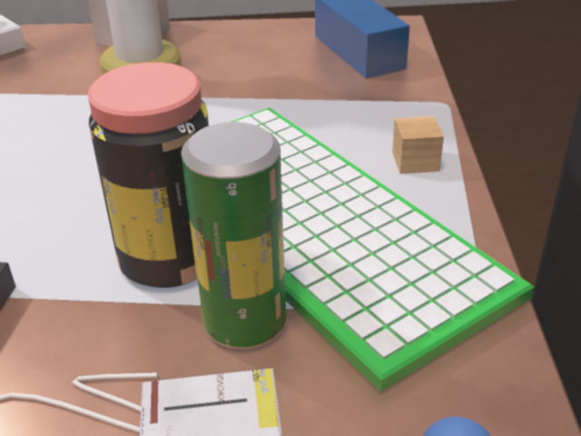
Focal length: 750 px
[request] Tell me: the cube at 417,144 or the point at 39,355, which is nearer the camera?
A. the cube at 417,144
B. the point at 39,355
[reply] B.
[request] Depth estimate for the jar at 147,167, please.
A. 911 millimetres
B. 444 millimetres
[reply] B.
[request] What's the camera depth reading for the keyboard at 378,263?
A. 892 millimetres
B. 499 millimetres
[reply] B.
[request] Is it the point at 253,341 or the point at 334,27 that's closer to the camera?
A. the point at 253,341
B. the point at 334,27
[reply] A.
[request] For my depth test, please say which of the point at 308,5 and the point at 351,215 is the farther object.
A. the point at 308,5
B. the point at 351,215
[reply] A.
